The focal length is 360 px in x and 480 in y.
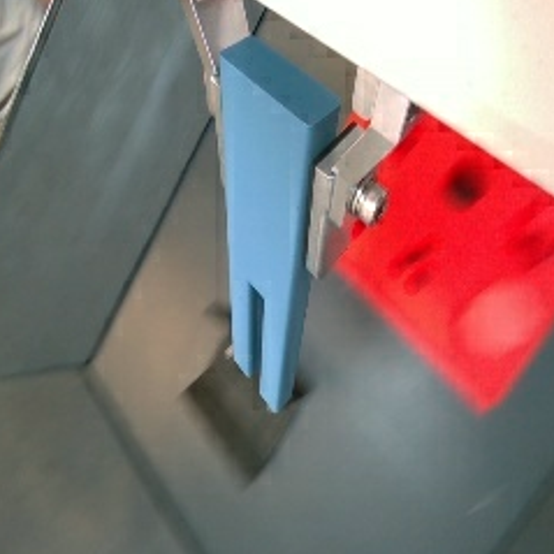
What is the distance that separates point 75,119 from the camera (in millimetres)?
465

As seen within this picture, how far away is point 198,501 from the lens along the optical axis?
0.470m

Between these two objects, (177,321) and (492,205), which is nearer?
(492,205)

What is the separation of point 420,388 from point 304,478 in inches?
6.01

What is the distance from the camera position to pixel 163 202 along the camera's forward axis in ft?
1.706

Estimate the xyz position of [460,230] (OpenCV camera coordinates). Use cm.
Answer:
(16.8, -3.2, 33.7)

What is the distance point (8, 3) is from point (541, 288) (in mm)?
968

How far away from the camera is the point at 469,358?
1.067 ft

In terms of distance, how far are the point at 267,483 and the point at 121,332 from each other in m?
0.278

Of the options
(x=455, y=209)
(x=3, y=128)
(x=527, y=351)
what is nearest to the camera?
(x=527, y=351)

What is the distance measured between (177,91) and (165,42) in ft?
0.152

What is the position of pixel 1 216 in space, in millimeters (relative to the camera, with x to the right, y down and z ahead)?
(-374, -61, 473)

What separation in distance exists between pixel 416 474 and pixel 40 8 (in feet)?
3.051

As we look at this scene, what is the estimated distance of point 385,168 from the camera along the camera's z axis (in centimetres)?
36.7

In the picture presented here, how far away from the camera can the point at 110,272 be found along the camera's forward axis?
1.730ft

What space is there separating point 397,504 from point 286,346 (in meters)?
0.281

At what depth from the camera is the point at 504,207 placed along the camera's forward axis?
325mm

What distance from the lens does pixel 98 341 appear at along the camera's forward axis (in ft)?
1.824

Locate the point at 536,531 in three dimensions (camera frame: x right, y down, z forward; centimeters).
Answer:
(23.0, 17.0, 32.5)

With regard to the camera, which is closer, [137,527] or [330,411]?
[330,411]

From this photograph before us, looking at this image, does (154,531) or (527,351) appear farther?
(154,531)

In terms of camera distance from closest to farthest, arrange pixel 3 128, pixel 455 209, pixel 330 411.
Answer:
pixel 455 209
pixel 330 411
pixel 3 128

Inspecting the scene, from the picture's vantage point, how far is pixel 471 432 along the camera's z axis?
363mm
